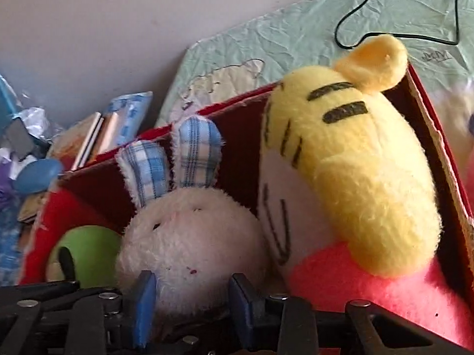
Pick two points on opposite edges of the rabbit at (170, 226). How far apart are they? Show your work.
Real size ≈ 5.8 cm
Endpoints: (121, 248), (233, 199)
Size in pixels = √((233 - 121)² + (248 - 199)²) = 122 px
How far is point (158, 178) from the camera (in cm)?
21.6
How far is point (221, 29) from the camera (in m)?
0.618
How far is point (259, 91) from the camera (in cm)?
22.0
